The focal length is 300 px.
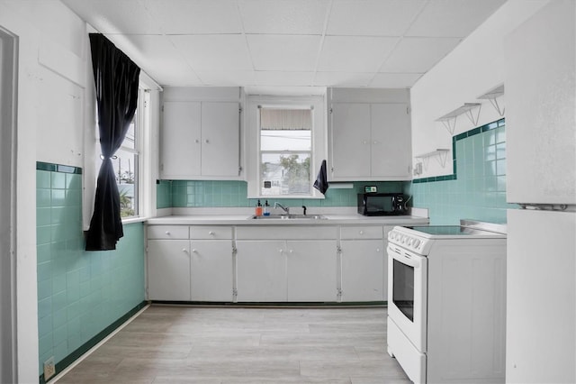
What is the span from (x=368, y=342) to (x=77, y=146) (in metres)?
2.66

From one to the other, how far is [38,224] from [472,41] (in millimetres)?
3302

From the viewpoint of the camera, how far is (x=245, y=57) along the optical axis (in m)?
2.71

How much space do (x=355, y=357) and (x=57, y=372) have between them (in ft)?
6.60

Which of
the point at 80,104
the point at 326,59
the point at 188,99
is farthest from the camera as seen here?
the point at 188,99

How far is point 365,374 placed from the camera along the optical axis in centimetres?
196

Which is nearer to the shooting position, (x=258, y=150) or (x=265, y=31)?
(x=265, y=31)

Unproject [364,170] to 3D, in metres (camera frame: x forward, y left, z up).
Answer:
(3.47, -0.89, 0.25)

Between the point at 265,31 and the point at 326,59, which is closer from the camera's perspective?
the point at 265,31

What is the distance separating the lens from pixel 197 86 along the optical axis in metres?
3.42

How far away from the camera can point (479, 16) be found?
211cm

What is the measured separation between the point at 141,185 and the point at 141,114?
78 cm

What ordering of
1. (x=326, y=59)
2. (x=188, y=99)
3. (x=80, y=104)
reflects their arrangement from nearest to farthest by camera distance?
1. (x=80, y=104)
2. (x=326, y=59)
3. (x=188, y=99)

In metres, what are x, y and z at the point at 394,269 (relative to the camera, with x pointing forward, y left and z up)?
(2.15, -0.78, -0.57)

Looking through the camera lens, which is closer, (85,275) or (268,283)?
(85,275)

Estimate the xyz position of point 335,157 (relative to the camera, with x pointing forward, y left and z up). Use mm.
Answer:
(3459, -554, 406)

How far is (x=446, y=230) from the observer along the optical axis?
2.00 meters

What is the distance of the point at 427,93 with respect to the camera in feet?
10.1

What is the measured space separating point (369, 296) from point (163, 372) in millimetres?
2037

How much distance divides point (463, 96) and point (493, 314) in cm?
169

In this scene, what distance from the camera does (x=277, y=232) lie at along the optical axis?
3104 mm

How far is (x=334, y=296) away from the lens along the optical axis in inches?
122

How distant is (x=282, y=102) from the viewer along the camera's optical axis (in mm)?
3758
